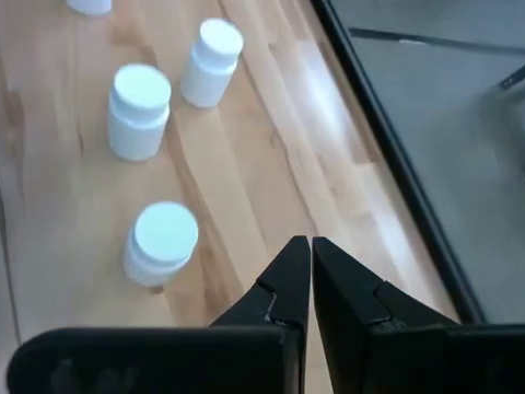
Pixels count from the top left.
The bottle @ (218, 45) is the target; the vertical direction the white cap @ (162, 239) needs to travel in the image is up.
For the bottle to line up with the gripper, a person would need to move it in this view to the right.
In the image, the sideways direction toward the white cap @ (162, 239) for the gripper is left.
